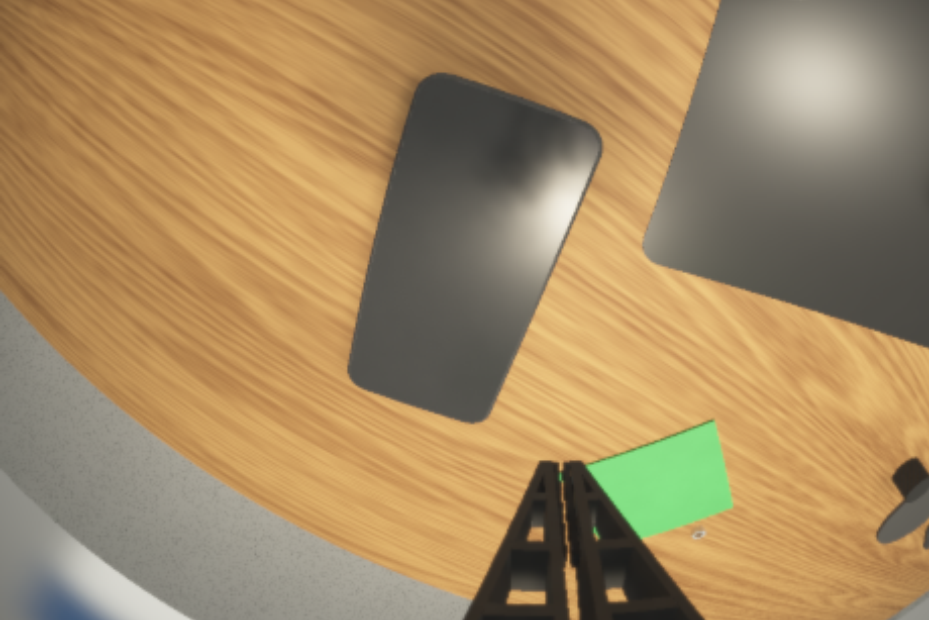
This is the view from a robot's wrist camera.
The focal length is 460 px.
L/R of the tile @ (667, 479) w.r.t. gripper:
Right.
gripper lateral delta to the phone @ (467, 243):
Left: 3.1 centimetres.
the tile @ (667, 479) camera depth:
25.1 centimetres.
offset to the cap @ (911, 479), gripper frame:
Right: 30.1 centimetres; down: 15.2 centimetres; forward: 11.0 centimetres.
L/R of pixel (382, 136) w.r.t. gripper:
Left.
